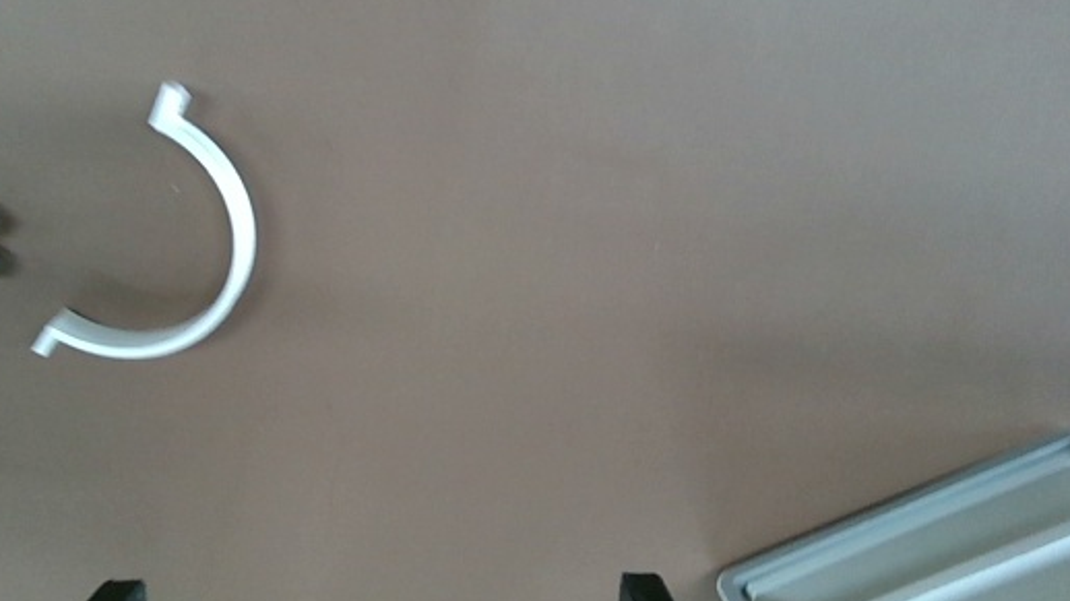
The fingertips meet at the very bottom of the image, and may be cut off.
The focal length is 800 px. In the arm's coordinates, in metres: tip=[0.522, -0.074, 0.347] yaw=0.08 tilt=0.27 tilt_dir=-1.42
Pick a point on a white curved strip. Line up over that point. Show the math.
White curved strip: at (71, 329)
Spot straight below the gripper: (407, 191)
Error right in the picture ≈ -0.220 m
Error up in the picture ≈ -0.081 m
Picture right, in the arm's axes = (cos(yaw), sin(yaw)) = (cos(0.08), sin(0.08)) = (0.997, 0.080)
Picture up, in the arm's axes = (-sin(yaw), cos(yaw)) = (-0.080, 0.997)
Move = error right × picture right + error up × picture up = -0.220 × (0.997, 0.080) + (-0.081) × (-0.080, 0.997) = (-0.213, -0.098) m
Target = tip + move = (0.522, -0.074) + (-0.213, -0.098) = (0.309, -0.172) m
Distance to move = √((-0.213)² + (-0.098)²) = 0.234 m
Lined up to begin with (within 0.02 m)? 0.234 ≥ 0.02, so no
